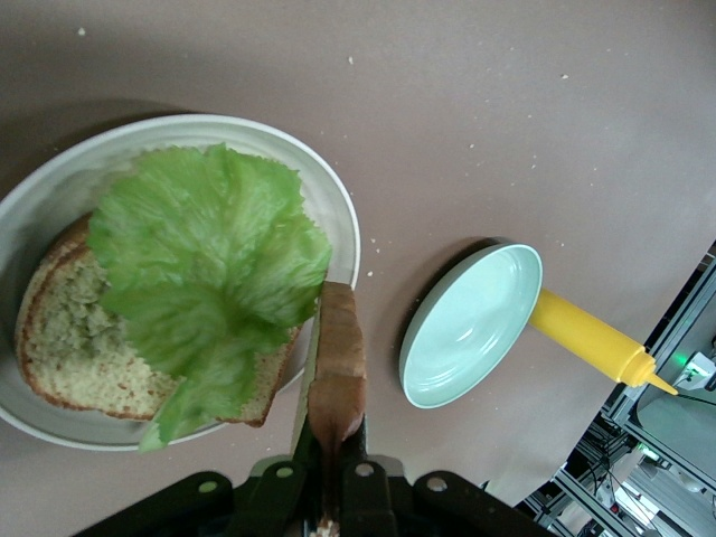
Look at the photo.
- lettuce leaf pixel: (207, 263)
- bottom slice pixel: (74, 347)
- camera range to the point at (425, 107): 29.2 cm
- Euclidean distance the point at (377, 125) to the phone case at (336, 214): Not in view
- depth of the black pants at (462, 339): No black pants visible
